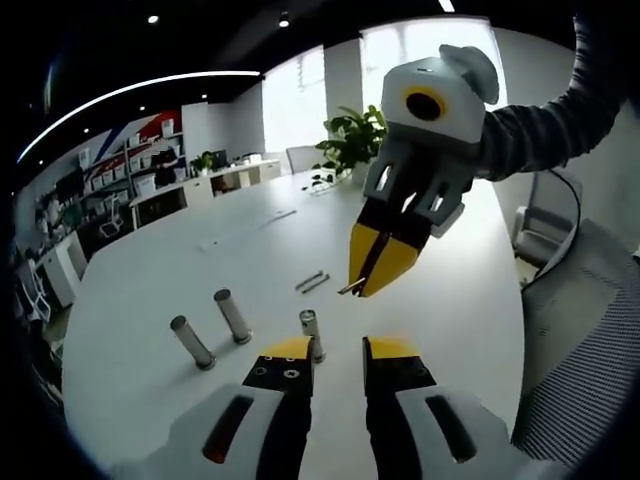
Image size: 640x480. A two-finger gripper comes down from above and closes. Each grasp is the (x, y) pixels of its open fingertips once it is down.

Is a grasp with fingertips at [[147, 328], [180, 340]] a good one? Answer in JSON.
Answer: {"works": false, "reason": "finger_hits_object"}

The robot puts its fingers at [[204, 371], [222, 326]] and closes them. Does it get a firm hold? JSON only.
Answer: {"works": false, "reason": "misses"}

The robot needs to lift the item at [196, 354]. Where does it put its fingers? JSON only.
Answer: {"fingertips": [[177, 354], [206, 332]]}

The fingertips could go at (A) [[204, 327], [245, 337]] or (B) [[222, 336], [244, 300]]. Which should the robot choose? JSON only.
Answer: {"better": "B", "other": "slips"}

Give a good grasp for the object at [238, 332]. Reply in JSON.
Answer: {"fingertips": [[215, 324], [249, 309]]}

